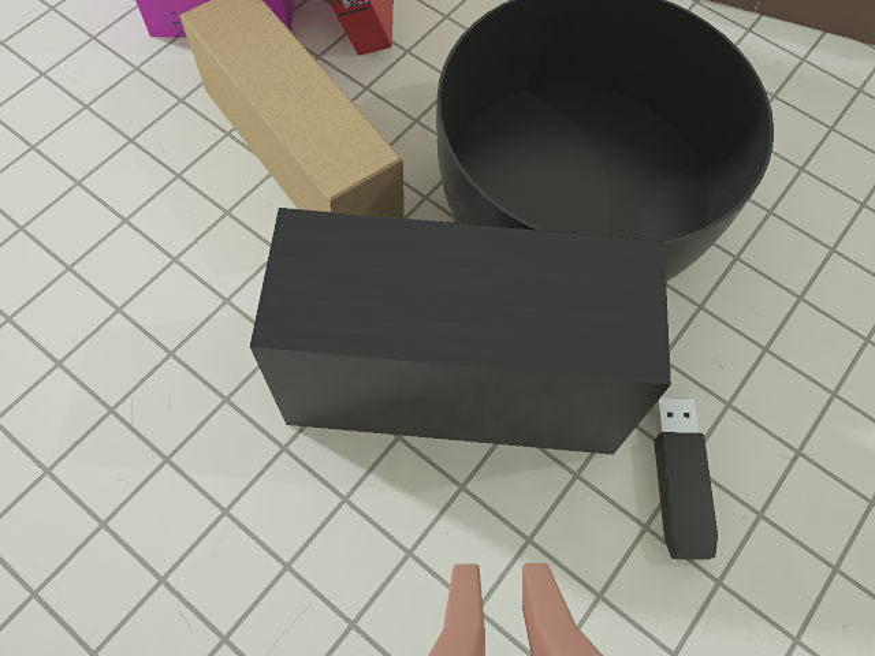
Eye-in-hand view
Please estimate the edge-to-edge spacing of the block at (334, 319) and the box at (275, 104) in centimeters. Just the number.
1.8
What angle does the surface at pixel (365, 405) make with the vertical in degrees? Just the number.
0
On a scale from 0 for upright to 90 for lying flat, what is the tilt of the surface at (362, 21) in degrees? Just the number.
0
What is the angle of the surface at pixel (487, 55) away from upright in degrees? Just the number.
4
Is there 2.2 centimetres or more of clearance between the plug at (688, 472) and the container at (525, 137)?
yep
